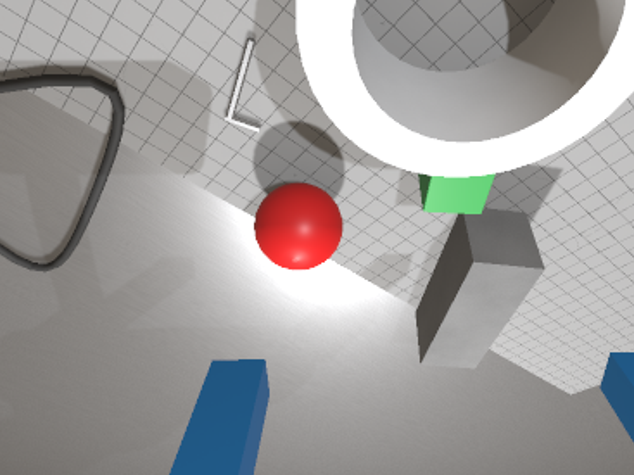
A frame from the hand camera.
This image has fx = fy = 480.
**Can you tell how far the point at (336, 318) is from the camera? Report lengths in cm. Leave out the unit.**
33.7

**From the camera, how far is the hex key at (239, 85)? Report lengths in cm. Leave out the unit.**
20.2

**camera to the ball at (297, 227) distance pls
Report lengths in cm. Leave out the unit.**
21.4

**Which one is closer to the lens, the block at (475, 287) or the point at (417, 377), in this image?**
block at (475, 287)

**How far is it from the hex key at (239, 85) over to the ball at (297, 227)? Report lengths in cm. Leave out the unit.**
6.4

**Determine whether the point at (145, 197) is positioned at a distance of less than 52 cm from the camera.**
yes

